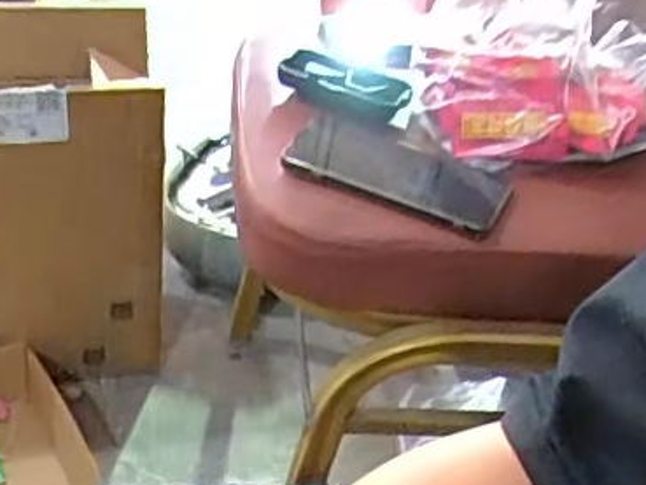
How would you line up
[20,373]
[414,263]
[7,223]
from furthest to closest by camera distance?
1. [20,373]
2. [7,223]
3. [414,263]

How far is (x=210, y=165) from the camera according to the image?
1.509 m

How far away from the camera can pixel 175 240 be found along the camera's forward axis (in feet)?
4.432

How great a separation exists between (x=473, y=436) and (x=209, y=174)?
3.596ft

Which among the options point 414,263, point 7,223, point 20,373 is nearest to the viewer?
point 414,263

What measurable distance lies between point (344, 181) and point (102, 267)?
19.69 inches

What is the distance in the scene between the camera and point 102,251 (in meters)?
1.122

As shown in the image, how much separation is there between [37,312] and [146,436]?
202mm

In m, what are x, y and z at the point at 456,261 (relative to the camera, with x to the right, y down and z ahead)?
(0.094, 0.014, 0.697)

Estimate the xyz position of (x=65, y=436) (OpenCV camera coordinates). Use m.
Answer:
(-0.303, 0.229, 1.149)

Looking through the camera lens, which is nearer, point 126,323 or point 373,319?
point 373,319

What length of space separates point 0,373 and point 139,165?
0.314m

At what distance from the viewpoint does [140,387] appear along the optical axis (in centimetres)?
124.3

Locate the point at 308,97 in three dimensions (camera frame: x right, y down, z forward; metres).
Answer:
(-0.012, -0.122, 0.821)

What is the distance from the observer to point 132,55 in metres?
1.254

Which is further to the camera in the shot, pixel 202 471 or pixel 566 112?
pixel 202 471

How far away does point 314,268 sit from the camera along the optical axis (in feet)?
2.343

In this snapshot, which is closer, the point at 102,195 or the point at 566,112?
the point at 566,112

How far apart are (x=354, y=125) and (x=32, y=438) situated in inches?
22.98

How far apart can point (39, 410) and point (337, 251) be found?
608 millimetres

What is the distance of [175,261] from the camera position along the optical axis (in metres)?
1.395

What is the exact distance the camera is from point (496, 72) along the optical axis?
2.580 feet

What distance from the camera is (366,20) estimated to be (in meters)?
1.728
